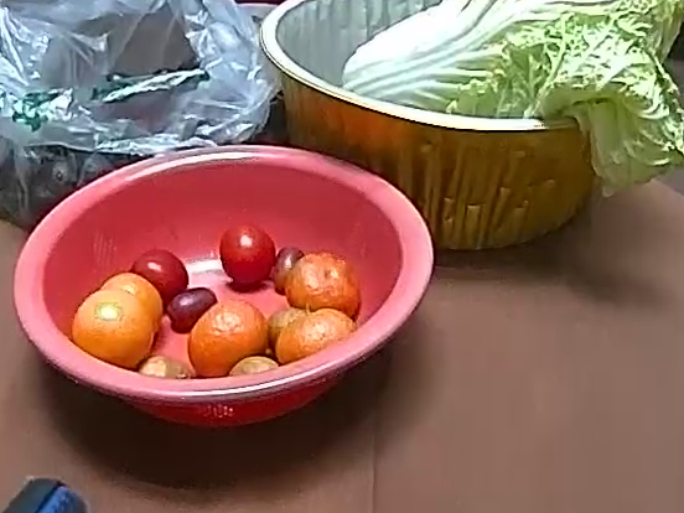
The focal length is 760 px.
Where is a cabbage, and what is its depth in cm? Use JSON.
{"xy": [545, 41], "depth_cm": 36.9}
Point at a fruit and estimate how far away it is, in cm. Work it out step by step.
Position in the image: (229, 320)
Edge pixels: (188, 356), (262, 314)
Size in the image = √((262 - 188)² + (356 - 314)²) = 85 px
Actual size ≈ 3.9 cm
Depth = focal length · actual size / size in the image = 760 · 3.9 / 85 = 34.9 cm
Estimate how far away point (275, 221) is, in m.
0.424
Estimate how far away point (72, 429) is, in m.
0.325
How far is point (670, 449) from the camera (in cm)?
33.2
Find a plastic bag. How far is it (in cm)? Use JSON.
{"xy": [118, 97], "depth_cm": 40.2}
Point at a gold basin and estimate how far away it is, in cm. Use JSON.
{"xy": [496, 171], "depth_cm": 41.3}
